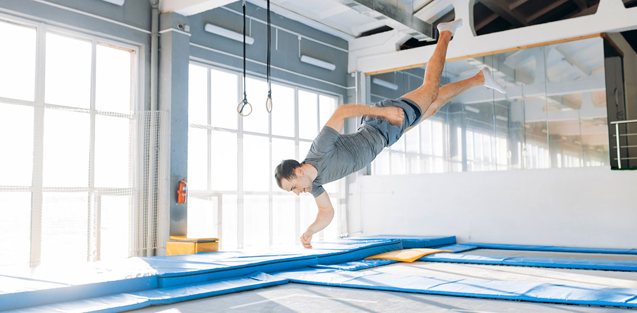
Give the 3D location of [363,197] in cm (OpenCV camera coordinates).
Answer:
(92, 84, 1038)

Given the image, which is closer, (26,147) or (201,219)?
(26,147)

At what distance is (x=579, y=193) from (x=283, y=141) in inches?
197

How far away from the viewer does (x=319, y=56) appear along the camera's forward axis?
9984mm

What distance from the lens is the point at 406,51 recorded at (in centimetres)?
984

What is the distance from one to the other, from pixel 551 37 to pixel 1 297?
821 centimetres

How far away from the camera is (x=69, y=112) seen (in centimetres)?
620

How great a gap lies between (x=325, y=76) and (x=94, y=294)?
6.94 metres

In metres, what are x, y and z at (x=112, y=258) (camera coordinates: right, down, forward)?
(-2.59, 1.28, 6.35)

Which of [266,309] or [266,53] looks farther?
[266,53]

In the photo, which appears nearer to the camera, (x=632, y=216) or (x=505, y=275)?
(x=505, y=275)

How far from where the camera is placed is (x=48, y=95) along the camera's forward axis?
6.14 m

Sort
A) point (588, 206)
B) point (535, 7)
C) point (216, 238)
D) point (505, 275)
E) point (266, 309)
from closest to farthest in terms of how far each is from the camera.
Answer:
1. point (266, 309)
2. point (505, 275)
3. point (216, 238)
4. point (588, 206)
5. point (535, 7)

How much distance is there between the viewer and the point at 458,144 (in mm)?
9227

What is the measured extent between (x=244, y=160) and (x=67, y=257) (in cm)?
306

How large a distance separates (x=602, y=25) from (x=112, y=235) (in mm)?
7744

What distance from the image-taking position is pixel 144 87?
7.05 meters

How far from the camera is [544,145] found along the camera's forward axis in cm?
827

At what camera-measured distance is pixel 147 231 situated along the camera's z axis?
675 centimetres

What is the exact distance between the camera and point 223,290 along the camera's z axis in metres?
4.39

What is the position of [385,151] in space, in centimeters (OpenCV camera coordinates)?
(136, -9, 1021)

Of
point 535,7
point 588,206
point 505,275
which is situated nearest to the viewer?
point 505,275

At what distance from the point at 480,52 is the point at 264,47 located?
12.5 feet
